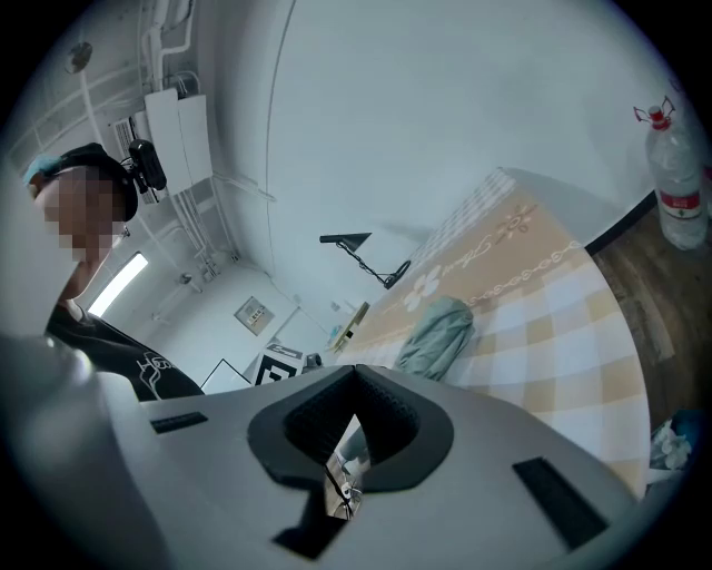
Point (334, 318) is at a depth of 104.8 in.
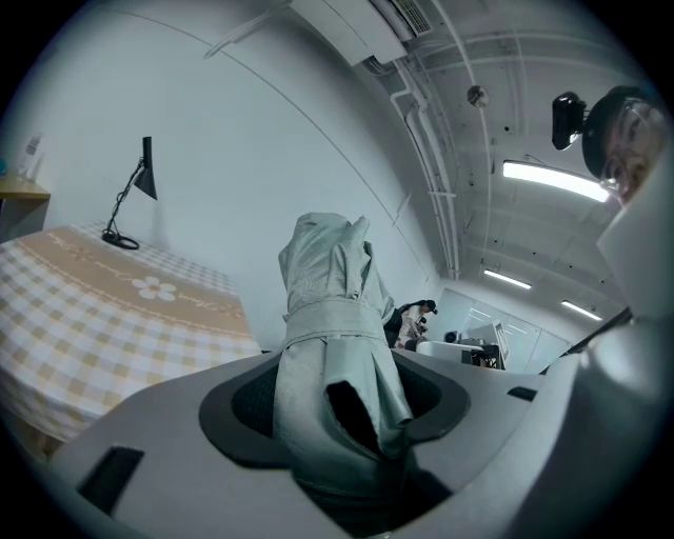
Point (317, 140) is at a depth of 44.2 in.
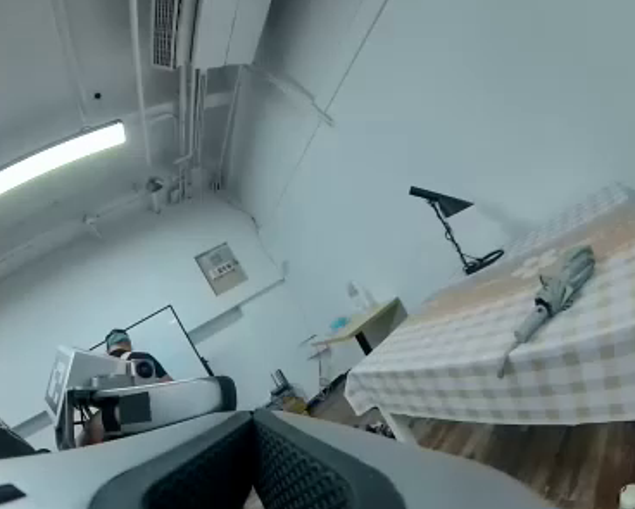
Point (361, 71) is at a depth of 60.6 in.
